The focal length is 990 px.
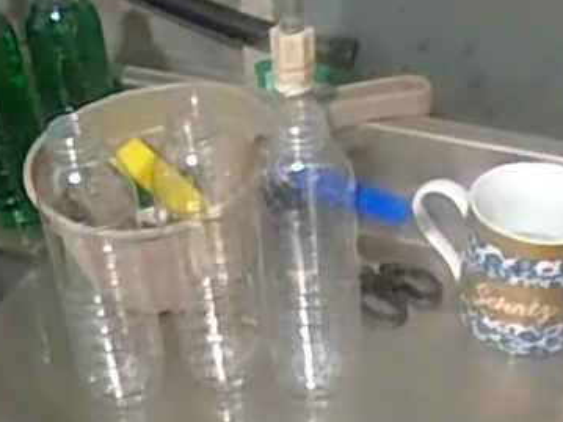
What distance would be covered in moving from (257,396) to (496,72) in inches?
12.19

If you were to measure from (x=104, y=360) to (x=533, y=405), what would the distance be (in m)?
0.289

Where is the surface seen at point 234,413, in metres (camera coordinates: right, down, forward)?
(-0.033, 0.143, 0.694)

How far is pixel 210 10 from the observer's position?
2.736 feet

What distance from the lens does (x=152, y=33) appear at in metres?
0.932

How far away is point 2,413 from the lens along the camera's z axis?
64.5 centimetres

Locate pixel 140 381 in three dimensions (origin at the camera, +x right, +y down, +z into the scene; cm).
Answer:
(-9.7, 11.7, 67.0)

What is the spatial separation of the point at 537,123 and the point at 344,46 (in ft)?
0.518

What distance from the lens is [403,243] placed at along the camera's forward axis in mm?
779

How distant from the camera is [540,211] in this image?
2.276ft

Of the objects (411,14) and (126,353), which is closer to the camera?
(126,353)

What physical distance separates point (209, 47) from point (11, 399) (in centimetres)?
39.1

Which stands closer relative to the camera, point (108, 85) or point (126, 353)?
point (126, 353)

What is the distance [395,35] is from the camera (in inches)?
31.06

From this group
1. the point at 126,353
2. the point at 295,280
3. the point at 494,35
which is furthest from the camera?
the point at 494,35

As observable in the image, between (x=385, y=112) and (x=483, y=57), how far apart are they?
10.1 cm

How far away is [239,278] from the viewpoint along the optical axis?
0.652 metres

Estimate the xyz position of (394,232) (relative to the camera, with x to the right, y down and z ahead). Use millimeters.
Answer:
(88, 17, 779)

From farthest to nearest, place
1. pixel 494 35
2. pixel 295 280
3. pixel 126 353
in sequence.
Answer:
pixel 494 35
pixel 126 353
pixel 295 280

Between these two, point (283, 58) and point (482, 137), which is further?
point (482, 137)

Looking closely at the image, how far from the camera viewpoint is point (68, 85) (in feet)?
2.459

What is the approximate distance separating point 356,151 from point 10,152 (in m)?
0.265

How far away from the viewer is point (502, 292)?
25.53 inches
